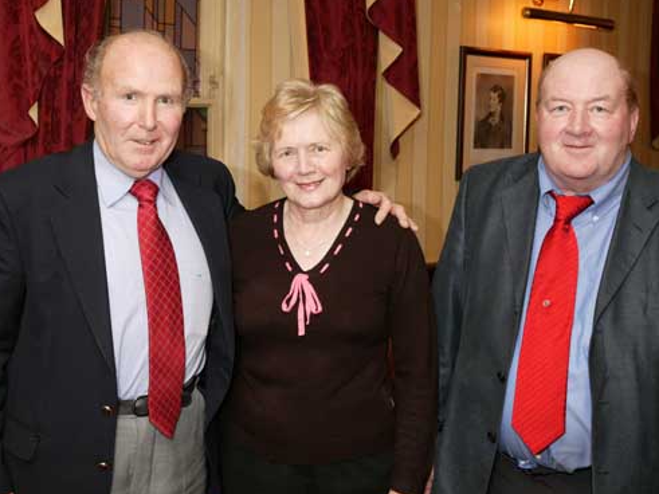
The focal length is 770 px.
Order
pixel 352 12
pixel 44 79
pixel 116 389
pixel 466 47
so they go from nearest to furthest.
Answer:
pixel 116 389
pixel 44 79
pixel 352 12
pixel 466 47

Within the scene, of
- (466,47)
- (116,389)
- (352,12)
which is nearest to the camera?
(116,389)

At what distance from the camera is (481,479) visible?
192 cm

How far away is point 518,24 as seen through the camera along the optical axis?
4.67m

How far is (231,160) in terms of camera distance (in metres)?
3.69

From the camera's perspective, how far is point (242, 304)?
6.63 feet

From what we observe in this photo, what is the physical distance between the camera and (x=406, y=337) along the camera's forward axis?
198 cm

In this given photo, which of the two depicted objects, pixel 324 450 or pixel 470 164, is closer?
pixel 324 450

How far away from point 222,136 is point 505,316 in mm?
2146

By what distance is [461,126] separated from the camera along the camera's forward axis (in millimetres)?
4486

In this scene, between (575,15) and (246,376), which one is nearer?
(246,376)

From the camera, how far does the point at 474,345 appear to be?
1.94 meters

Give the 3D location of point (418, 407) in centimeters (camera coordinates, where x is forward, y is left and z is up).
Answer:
(198, -23, -41)

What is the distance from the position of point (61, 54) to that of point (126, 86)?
1.27m

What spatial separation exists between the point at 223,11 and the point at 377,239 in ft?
6.59

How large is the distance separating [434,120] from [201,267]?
2707mm

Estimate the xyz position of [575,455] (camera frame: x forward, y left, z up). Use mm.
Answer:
(1821, -585, -497)

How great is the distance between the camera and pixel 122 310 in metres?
1.83

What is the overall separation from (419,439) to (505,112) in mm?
3103

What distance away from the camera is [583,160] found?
1.79 metres

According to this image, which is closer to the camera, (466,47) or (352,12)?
(352,12)

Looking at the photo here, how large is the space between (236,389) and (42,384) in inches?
19.4

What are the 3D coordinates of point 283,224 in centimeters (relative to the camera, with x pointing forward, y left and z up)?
(209, 12, 6)
